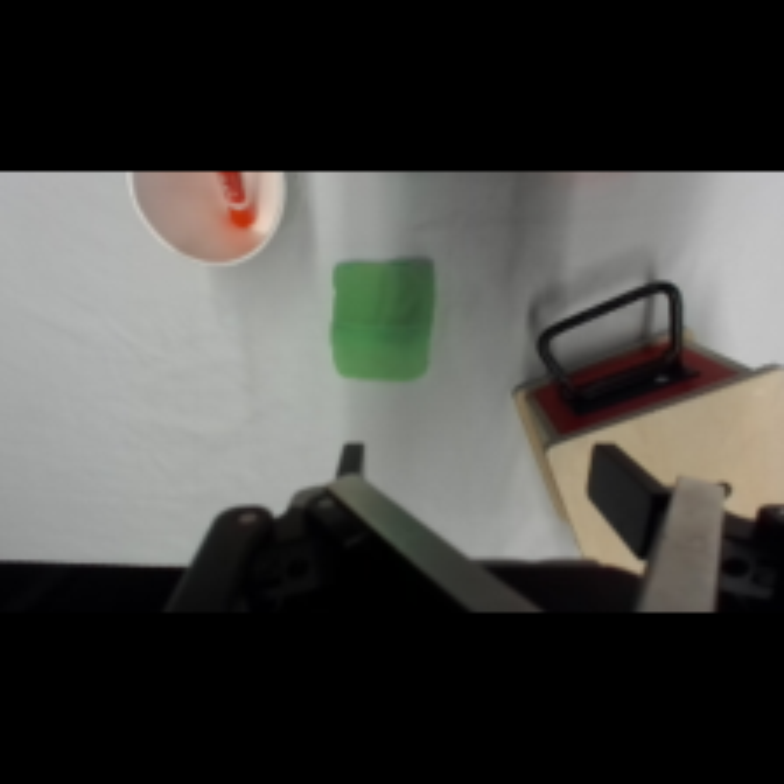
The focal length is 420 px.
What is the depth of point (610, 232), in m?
0.329
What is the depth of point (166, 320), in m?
0.374
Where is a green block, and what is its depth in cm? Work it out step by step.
Location: (383, 320)
Edges: (383, 264), (383, 379)
Apparent span = 379 - 264 = 115 px
Physical span ≈ 9.3 cm
Depth = focal length · physical span / apparent span = 420 · 9.3 / 115 = 34.0 cm
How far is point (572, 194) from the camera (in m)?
0.322
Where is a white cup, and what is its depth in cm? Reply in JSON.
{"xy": [187, 215], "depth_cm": 28.0}
